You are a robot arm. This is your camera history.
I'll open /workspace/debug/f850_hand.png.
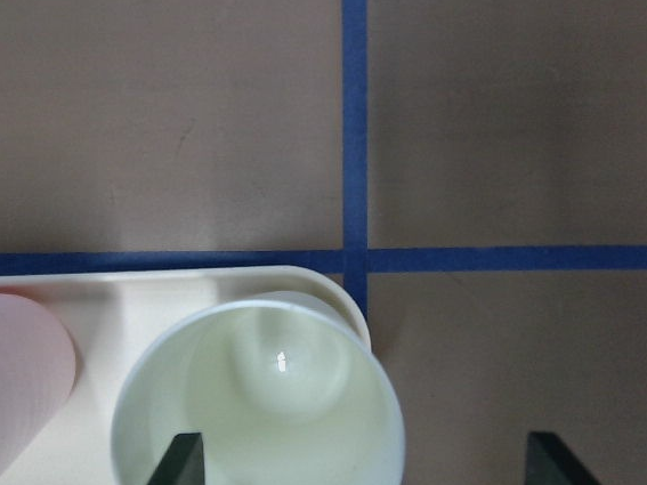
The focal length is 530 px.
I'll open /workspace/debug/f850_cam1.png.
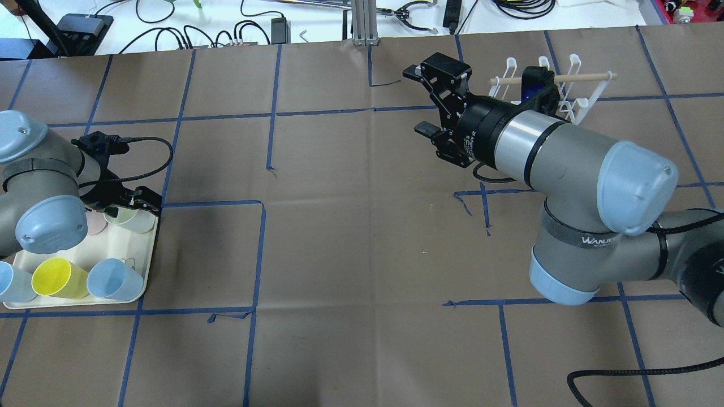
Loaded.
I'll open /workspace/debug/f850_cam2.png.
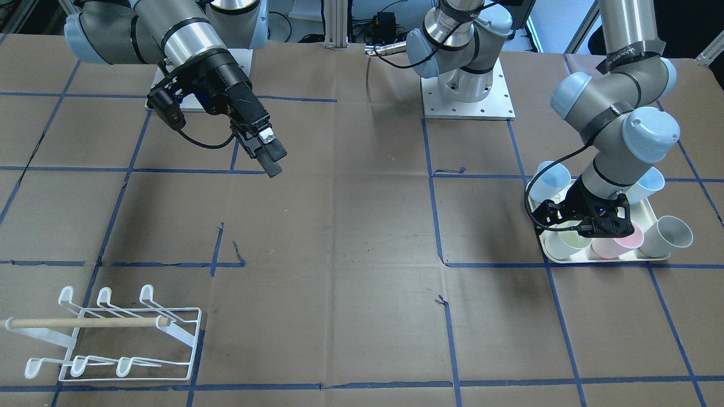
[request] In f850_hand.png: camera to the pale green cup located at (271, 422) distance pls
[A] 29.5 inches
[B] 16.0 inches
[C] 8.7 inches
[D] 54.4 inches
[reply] C
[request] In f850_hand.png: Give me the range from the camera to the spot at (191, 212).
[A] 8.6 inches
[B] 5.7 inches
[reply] A
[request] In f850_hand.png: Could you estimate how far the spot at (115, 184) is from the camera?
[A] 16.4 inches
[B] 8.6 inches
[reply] B
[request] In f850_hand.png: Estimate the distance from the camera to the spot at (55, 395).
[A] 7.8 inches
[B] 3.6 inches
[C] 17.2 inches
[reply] A
